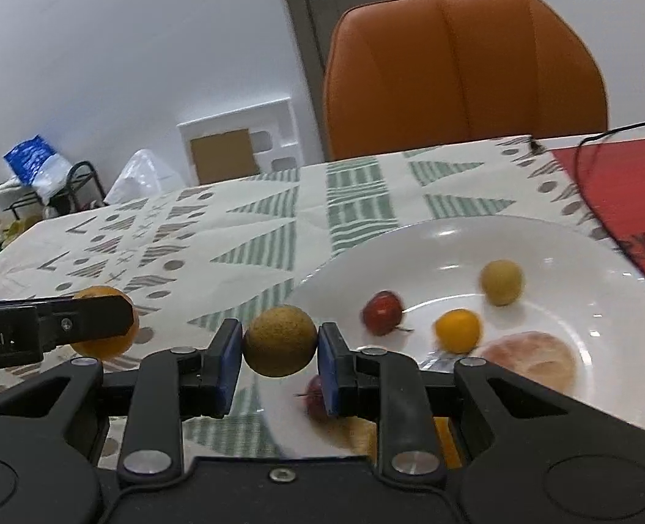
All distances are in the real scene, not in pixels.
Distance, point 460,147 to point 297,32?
Approximately 126.5 centimeters.
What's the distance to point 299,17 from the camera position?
The depth is 147.8 centimeters.
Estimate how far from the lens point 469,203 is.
Close to 37.5 centimeters.
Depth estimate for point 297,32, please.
Maybe 150.8 centimeters.
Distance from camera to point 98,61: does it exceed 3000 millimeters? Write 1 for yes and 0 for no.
0
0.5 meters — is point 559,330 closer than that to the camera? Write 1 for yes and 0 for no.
1
